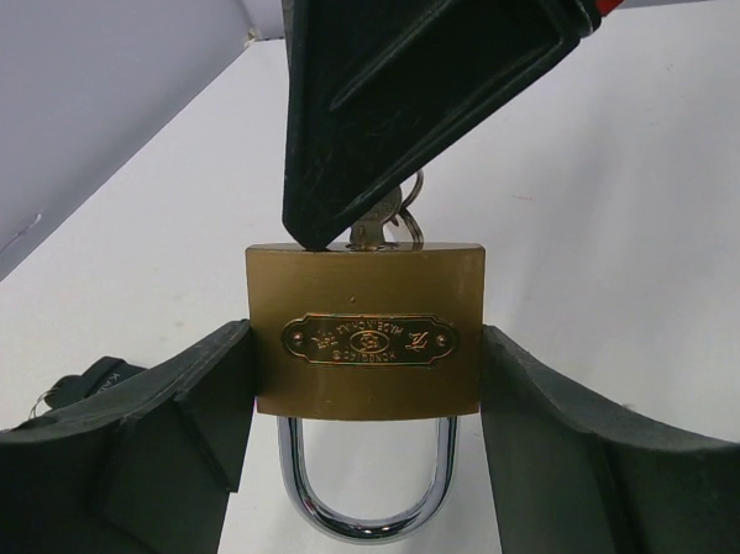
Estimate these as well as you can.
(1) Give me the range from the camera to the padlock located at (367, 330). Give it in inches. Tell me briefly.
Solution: The padlock located at (367, 330) appears at a camera distance of 5.2 in.
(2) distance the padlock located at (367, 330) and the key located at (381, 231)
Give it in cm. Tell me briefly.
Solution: The distance from the padlock located at (367, 330) to the key located at (381, 231) is 2.8 cm.
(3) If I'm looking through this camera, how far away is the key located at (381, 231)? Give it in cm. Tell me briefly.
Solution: The depth of the key located at (381, 231) is 13.8 cm.
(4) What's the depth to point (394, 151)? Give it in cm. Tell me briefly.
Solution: Point (394, 151) has a depth from the camera of 12.0 cm.
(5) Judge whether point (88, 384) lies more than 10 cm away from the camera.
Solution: Yep.
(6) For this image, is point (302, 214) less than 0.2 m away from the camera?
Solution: Yep.
